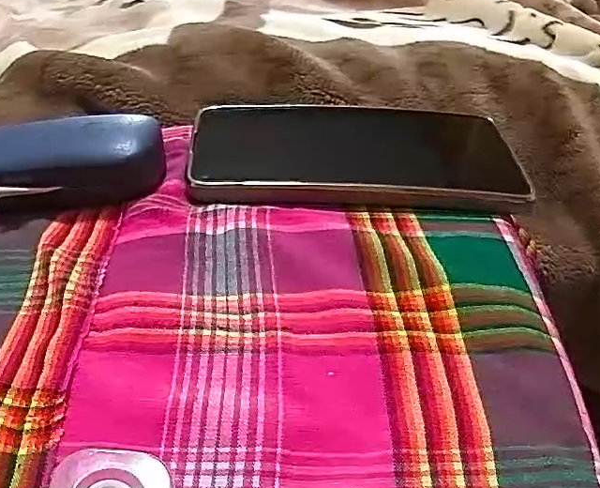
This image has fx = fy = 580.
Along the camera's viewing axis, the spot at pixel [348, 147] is 27 cm out.
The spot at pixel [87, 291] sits 20 cm from the camera.
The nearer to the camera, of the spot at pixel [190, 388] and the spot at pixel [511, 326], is the spot at pixel [190, 388].
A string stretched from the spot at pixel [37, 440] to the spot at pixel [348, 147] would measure 18 cm.
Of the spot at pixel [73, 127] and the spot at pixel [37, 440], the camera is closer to the spot at pixel [37, 440].
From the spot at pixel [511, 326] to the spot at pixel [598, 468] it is 6 cm.
